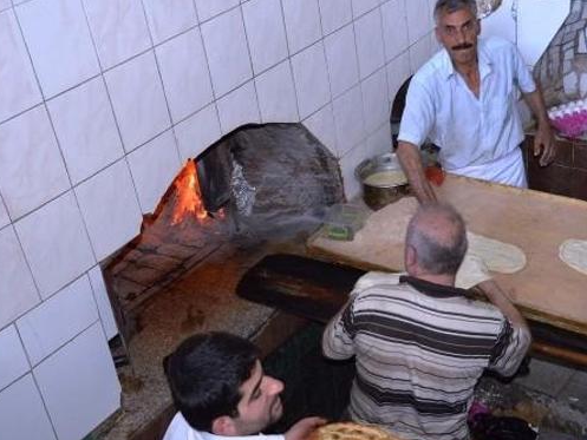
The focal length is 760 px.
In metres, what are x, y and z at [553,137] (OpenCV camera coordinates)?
(1.62, -0.51, 4.68)

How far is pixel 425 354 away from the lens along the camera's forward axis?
2.81 meters

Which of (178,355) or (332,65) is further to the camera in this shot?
(332,65)

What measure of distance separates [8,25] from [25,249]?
2.70 feet

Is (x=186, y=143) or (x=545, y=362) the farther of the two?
(x=545, y=362)

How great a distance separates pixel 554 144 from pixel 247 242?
2.05 metres

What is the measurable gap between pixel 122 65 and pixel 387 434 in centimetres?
179

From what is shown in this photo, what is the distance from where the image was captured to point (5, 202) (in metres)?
2.84

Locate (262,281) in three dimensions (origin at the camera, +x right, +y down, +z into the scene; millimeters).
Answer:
(-159, 321, 3996)

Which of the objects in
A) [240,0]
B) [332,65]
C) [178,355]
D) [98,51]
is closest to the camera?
[178,355]

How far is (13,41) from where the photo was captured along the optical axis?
2.74 m

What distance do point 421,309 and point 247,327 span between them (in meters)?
1.22

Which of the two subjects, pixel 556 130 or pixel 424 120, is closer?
pixel 424 120

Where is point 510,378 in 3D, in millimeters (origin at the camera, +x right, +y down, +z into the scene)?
(877, 639, 3035)

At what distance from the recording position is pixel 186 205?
440cm

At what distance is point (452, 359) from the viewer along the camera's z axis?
2.79 meters

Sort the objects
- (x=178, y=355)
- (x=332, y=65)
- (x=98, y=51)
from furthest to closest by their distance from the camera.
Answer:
(x=332, y=65) → (x=98, y=51) → (x=178, y=355)

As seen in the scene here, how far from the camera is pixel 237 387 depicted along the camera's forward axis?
7.54 ft

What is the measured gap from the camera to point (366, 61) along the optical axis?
178 inches

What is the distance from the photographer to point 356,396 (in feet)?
10.7

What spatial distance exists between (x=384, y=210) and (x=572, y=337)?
1363 mm

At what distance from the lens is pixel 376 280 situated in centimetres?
299

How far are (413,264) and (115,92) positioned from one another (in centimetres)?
138
